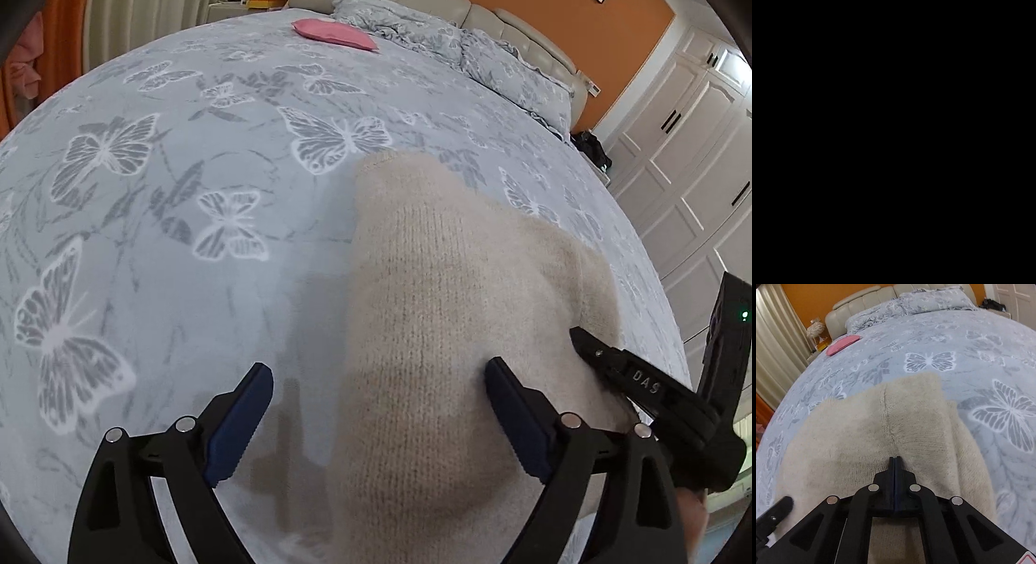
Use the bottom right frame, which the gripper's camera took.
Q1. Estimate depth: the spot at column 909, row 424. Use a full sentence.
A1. The camera sees the spot at column 909, row 424 at a depth of 12.0 cm.

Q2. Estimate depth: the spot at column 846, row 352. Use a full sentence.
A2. The camera sees the spot at column 846, row 352 at a depth of 57.6 cm.

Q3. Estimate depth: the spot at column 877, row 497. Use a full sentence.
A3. The camera sees the spot at column 877, row 497 at a depth of 6.9 cm.

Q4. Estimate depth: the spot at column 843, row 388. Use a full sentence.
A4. The camera sees the spot at column 843, row 388 at a depth of 32.4 cm.

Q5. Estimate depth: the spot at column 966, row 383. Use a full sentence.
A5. The camera sees the spot at column 966, row 383 at a depth of 20.0 cm.

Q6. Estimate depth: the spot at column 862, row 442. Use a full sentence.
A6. The camera sees the spot at column 862, row 442 at a depth of 12.8 cm.

